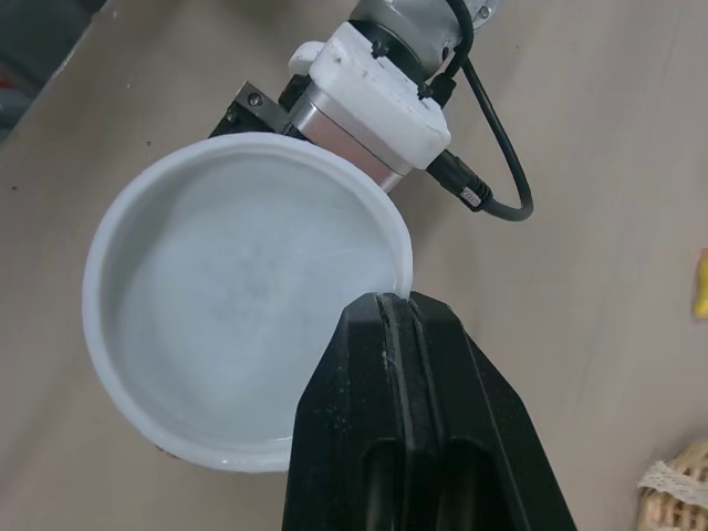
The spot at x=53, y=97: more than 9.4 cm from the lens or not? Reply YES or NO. YES
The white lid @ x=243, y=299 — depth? around 10.3 cm
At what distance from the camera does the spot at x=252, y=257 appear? around 10.3 cm
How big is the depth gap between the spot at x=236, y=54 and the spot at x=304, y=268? around 13.2 cm
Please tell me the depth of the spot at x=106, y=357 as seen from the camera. around 8.5 cm
